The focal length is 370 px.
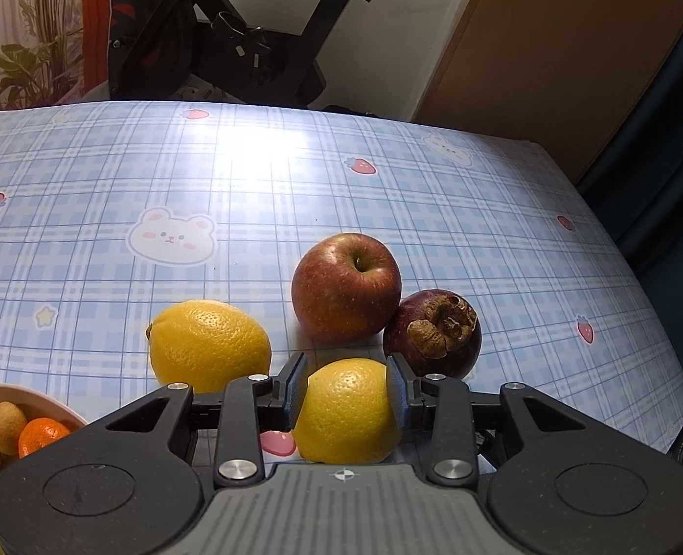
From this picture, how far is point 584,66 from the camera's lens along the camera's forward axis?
1.290 ft

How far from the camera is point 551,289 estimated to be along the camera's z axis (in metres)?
0.312

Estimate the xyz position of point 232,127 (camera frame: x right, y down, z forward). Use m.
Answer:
(-0.108, -0.148, 0.329)

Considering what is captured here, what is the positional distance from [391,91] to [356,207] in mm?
969

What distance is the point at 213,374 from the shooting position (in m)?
0.151

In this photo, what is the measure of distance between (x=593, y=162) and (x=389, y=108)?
30.62 inches

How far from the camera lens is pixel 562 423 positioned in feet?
0.244

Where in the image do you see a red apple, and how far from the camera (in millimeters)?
[346,286], 187 millimeters

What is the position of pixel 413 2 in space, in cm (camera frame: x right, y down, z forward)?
(20.8, -80.3, 83.4)

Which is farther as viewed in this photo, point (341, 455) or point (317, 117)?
point (317, 117)

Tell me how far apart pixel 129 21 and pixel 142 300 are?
1.033m

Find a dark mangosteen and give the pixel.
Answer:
(434,335)

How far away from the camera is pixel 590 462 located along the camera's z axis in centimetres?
5.4

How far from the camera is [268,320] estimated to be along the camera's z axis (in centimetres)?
22.5

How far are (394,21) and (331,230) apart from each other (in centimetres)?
96.9

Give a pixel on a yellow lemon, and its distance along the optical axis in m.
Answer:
(348, 413), 0.137 m

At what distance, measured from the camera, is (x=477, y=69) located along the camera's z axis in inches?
18.12

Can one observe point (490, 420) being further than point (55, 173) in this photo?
No

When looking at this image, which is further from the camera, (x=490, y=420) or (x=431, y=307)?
(x=431, y=307)

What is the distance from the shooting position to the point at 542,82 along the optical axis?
44.1 cm

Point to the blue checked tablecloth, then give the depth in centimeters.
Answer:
(255, 198), 28.1 centimeters
